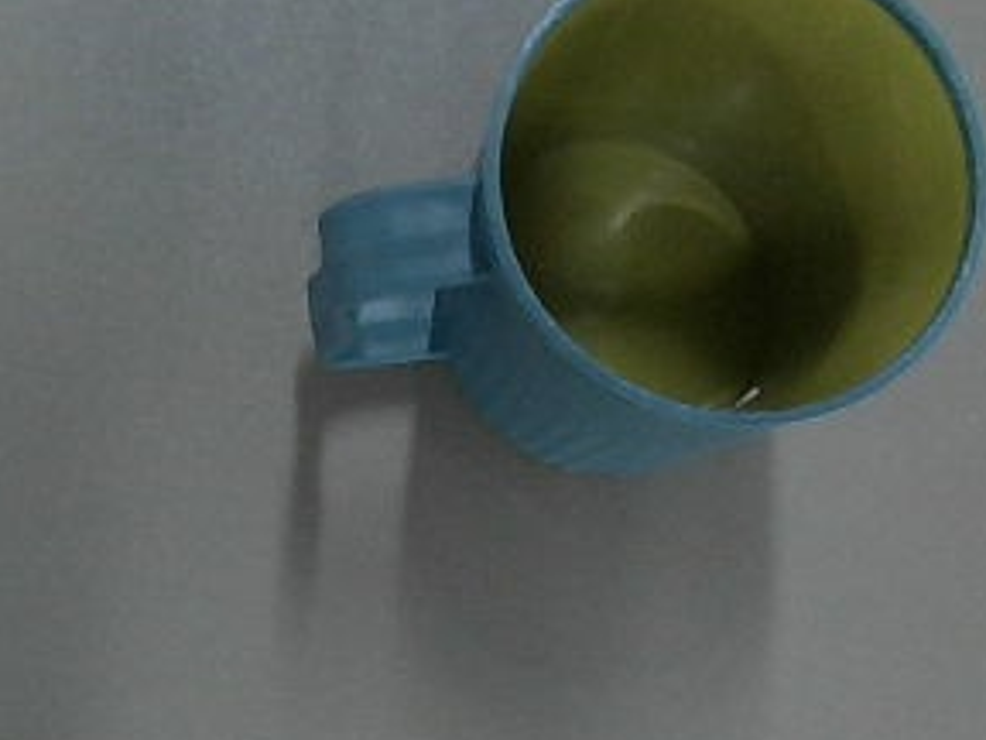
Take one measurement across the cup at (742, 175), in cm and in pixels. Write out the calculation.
True span: about 11.1 cm
Edges: (481, 412), (918, 18)
Apparent span = sqrt((918 - 481)^2 + (412 - 18)^2) = 588 px
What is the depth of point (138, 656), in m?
0.343
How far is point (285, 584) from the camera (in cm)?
34.6
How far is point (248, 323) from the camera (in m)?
0.348
